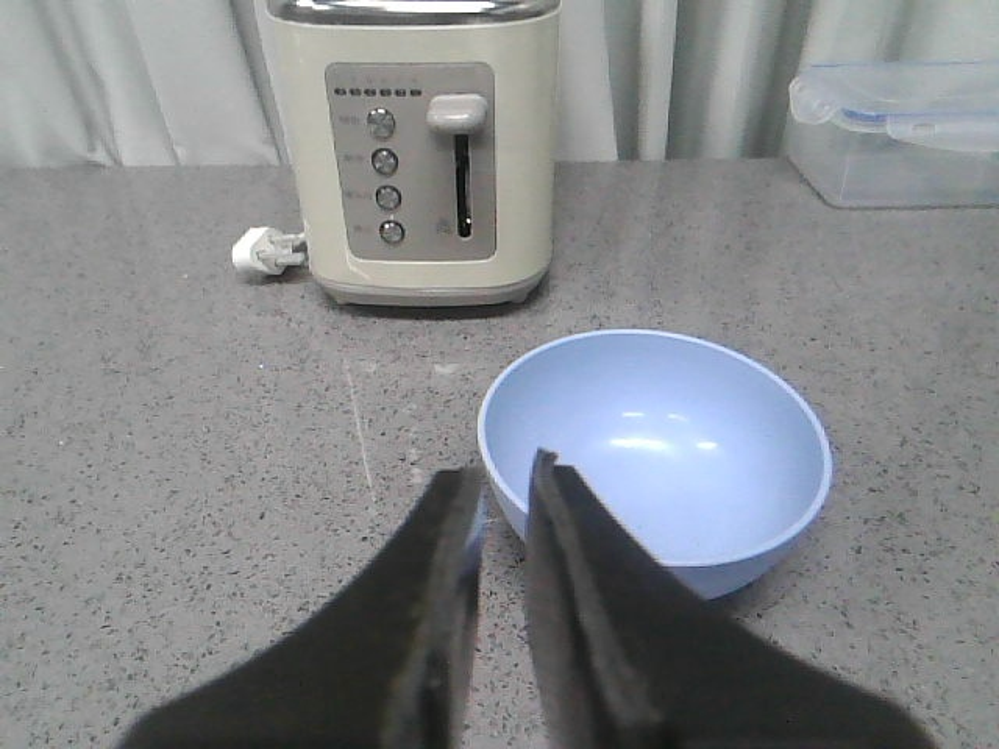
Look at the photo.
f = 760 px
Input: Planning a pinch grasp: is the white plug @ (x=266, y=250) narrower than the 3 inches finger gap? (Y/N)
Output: Y
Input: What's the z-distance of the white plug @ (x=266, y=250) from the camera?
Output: The white plug @ (x=266, y=250) sits about 49.2 centimeters away.
